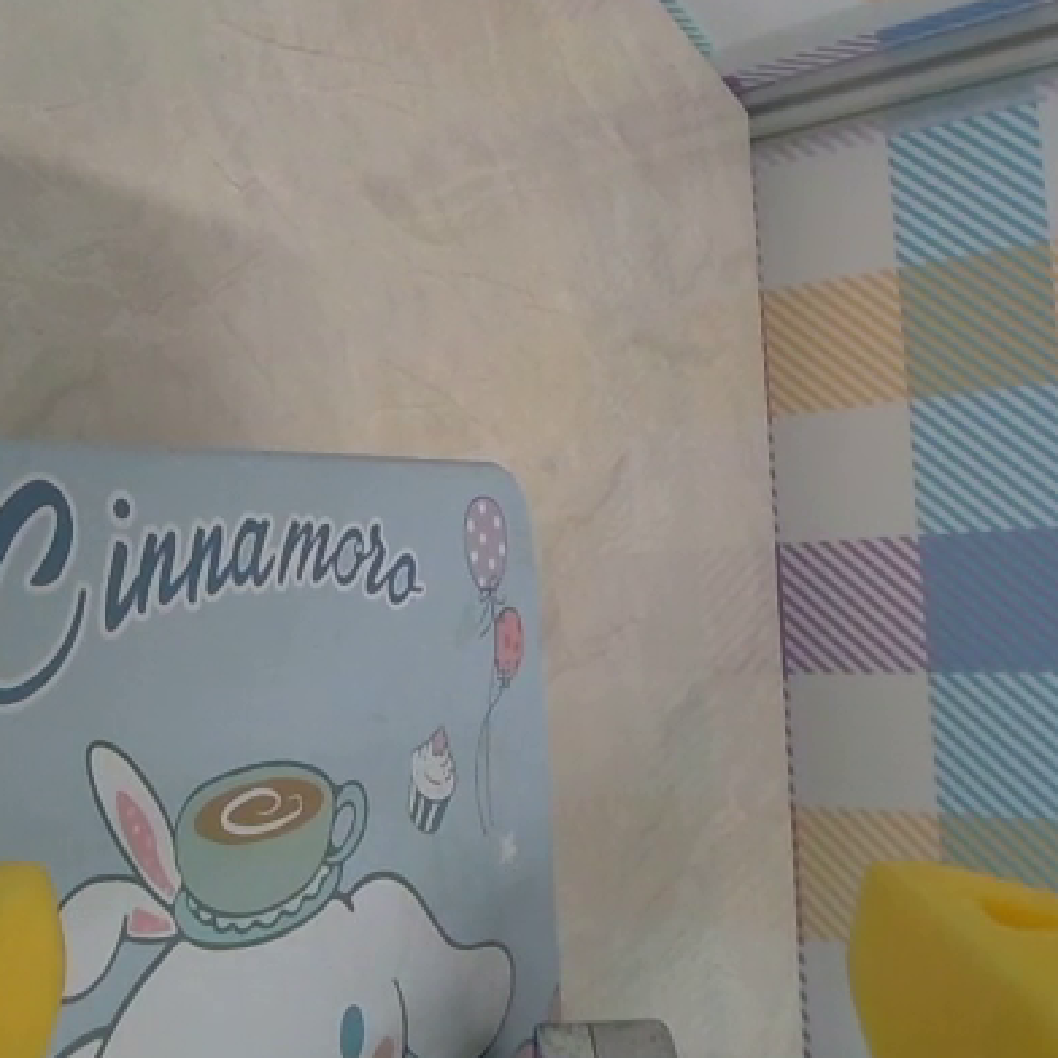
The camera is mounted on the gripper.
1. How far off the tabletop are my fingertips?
Approximately 12.0 centimeters.
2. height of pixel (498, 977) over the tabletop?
Approximately 7.5 centimeters.
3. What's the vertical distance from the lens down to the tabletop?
Approximately 17.0 centimeters.
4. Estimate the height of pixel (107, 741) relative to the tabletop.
Approximately 7.6 centimeters.
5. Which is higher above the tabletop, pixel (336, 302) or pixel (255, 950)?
Pixel (255, 950).
